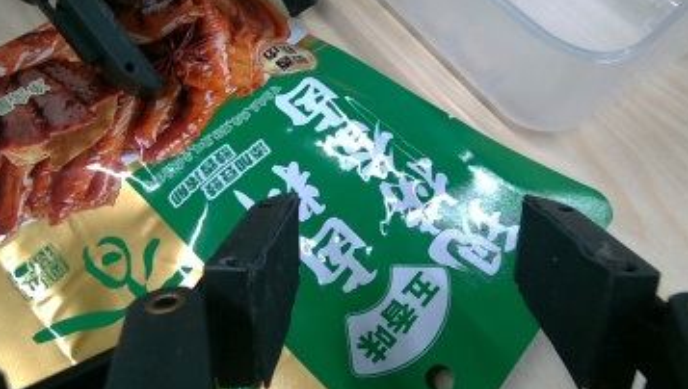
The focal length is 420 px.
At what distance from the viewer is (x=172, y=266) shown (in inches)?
5.17

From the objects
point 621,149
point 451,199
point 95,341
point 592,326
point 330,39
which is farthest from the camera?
point 330,39

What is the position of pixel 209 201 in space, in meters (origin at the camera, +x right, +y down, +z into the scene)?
(-0.044, 0.002, 0.140)

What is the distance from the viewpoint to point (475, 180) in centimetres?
14.8

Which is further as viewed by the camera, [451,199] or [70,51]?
[70,51]

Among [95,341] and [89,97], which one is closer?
[95,341]

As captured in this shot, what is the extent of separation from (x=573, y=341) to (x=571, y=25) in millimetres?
183

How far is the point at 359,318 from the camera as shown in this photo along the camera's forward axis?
4.90 inches

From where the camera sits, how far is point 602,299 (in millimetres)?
66

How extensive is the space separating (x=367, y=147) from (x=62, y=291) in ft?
0.348

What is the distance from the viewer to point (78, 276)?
0.132 m

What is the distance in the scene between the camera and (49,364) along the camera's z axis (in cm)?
12.2

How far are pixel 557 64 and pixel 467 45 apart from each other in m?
0.041

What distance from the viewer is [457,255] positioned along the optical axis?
5.29 inches

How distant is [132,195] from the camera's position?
0.468 ft

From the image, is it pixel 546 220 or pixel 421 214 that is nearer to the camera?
pixel 546 220

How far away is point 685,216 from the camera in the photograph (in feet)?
0.495

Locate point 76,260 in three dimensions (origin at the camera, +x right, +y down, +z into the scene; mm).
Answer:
(-83, 21, 135)

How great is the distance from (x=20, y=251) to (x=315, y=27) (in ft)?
0.477

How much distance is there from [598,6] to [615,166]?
0.102m

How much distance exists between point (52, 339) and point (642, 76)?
0.249m

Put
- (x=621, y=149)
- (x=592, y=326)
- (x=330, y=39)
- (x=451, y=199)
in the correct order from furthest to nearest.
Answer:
(x=330, y=39) → (x=621, y=149) → (x=451, y=199) → (x=592, y=326)

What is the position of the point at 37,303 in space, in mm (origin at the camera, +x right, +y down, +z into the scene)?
(-91, 32, 129)
